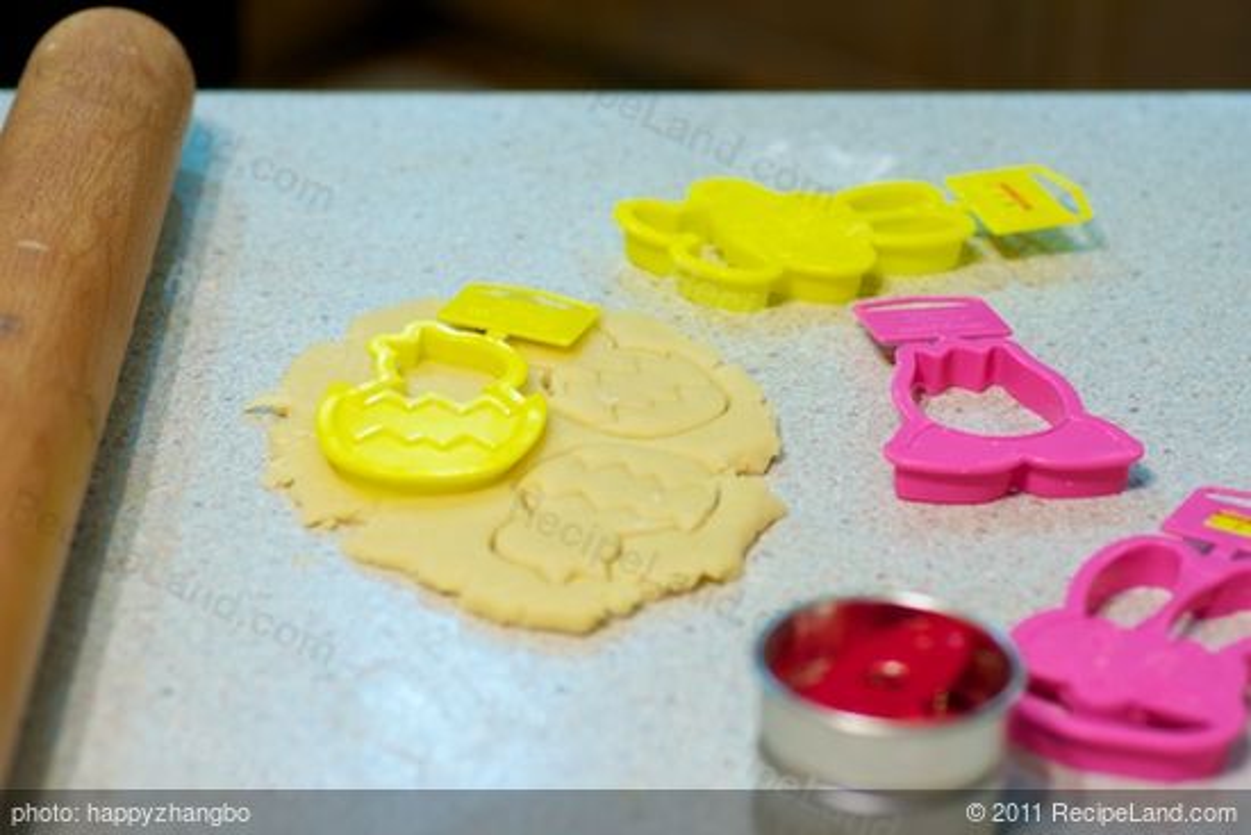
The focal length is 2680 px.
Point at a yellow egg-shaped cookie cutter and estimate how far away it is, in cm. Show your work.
Position in the image: (437, 419)
Endpoints: (340, 472), (583, 303)
Span in pixels = sqrt((583 - 340)^2 + (472 - 303)^2) = 296 px
Real span ≈ 10.5 cm
Distance from the camera = focal length * real span / span in pixels = 2680 * 10.5 / 296 = 95.1 cm
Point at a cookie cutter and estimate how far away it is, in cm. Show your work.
Position in the image: (833, 233)
Endpoints: (628, 255), (1088, 205)
Span in pixels = sqrt((1088 - 628)^2 + (255 - 205)^2) = 463 px
Real span ≈ 19.0 cm
Distance from the camera = focal length * real span / span in pixels = 2680 * 19.0 / 463 = 110.0 cm
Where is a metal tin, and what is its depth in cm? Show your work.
Position in the image: (885, 692)
Endpoints: (765, 685), (1015, 699)
Span in pixels = sqrt((1015 - 765)^2 + (699 - 685)^2) = 250 px
Real span ≈ 7.5 cm
Distance from the camera = focal length * real span / span in pixels = 2680 * 7.5 / 250 = 80.4 cm
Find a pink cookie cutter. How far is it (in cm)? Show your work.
Position in the image: (979, 367)
Endpoints: (854, 310), (1106, 494)
Span in pixels = sqrt((1106 - 854)^2 + (494 - 310)^2) = 312 px
Real span ≈ 11.1 cm
Distance from the camera = focal length * real span / span in pixels = 2680 * 11.1 / 312 = 95.3 cm
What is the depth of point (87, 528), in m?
0.921
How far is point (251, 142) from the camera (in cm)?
123.2
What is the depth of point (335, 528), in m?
0.916
